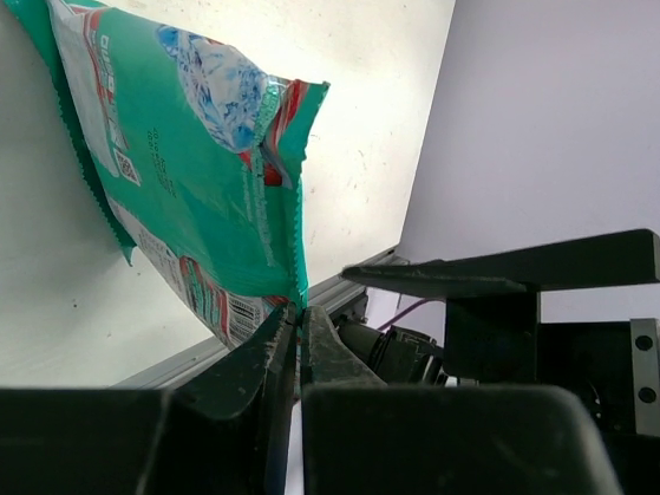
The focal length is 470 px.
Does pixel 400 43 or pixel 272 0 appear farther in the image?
pixel 400 43

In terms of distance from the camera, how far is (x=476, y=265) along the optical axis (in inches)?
7.92

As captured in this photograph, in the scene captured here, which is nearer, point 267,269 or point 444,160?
point 267,269

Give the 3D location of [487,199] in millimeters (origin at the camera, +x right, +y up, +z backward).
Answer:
(249, 76, -744)

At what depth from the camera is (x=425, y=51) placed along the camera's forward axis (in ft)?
2.00

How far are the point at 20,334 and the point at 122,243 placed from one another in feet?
0.21

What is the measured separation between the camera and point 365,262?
0.64 m

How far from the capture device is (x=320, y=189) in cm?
45.1

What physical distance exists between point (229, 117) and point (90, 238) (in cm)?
14.9

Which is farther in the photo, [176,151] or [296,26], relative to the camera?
[296,26]

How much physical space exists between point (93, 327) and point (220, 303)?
12.2 centimetres

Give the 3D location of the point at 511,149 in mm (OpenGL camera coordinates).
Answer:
(277, 149, -716)

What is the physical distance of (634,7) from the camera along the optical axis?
62.3 centimetres

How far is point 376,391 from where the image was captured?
34 millimetres

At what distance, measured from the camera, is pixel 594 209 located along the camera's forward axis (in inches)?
26.93

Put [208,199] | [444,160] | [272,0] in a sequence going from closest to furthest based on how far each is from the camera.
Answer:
1. [208,199]
2. [272,0]
3. [444,160]

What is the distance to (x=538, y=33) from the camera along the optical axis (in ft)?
2.21

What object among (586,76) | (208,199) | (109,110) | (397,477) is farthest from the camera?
(586,76)

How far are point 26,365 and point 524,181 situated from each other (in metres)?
0.69

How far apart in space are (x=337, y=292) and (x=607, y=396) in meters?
0.39

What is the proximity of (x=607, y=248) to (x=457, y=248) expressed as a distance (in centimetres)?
59.6

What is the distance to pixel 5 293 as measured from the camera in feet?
0.65

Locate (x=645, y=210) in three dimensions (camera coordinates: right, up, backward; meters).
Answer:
(0.442, 0.051, -0.658)
